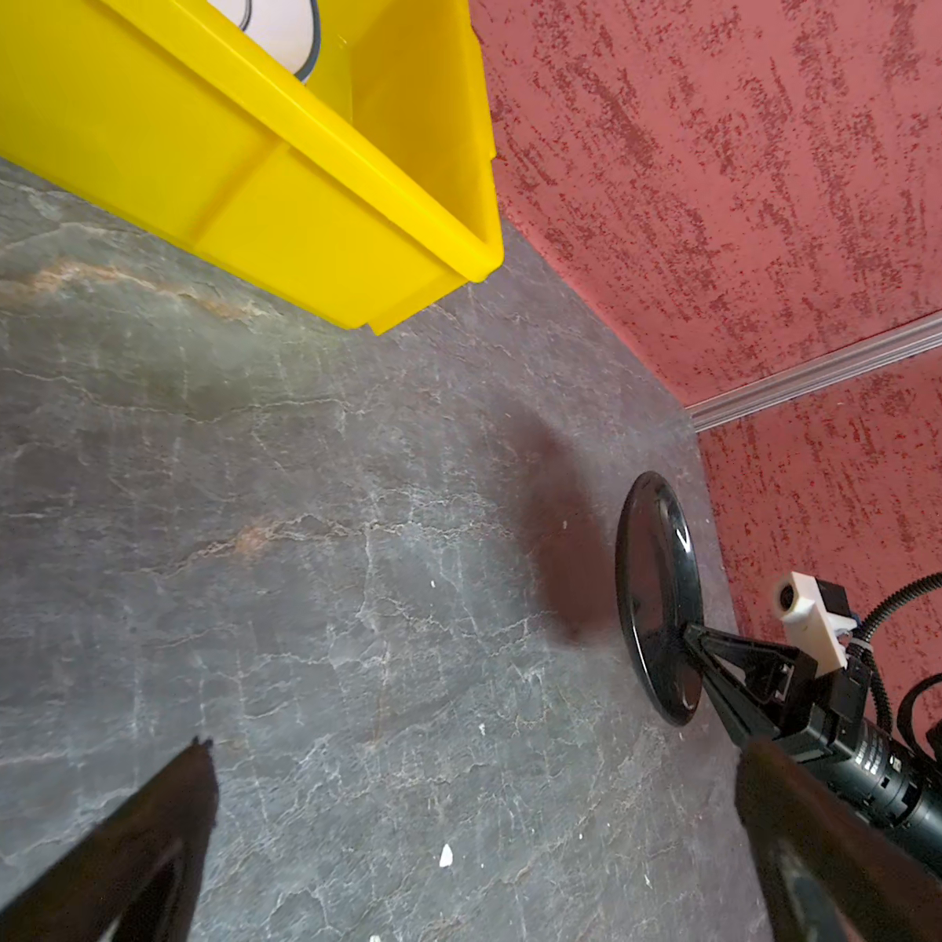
If this photo were placed immediately to the right of another photo, would the black plate located at <658, 583> be closer to the join than to this photo's outer edge?
a) yes b) no
b

If something struck the black plate located at <658, 583> on its right as seen in the photo, would the black plate located at <658, 583> move toward the edge or the middle of the frame?
a) the middle b) the edge
a

Suppose the picture is shown in a mirror. Does the yellow plastic bin located at <323, 184> then appear on the right?
a) no b) yes
b

